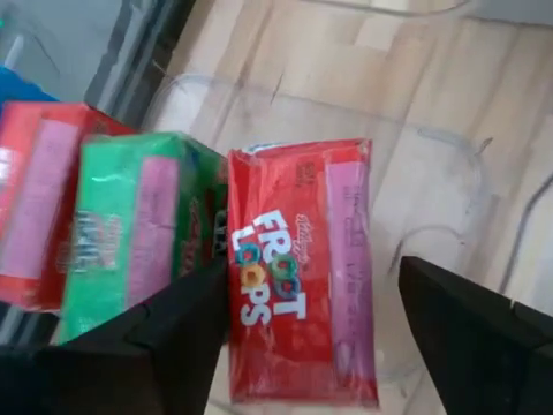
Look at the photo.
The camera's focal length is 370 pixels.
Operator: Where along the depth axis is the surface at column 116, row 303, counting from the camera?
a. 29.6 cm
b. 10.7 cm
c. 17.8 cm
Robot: b
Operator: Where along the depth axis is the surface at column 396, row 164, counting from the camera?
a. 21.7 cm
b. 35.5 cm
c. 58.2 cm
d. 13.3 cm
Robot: a
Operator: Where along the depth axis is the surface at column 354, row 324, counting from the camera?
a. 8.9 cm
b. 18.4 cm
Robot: a
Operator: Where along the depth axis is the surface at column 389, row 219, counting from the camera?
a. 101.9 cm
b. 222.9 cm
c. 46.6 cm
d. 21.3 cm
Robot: d
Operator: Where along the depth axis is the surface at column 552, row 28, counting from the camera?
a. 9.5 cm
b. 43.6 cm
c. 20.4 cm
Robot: c
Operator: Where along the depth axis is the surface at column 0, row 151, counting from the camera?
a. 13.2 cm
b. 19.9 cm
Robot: a
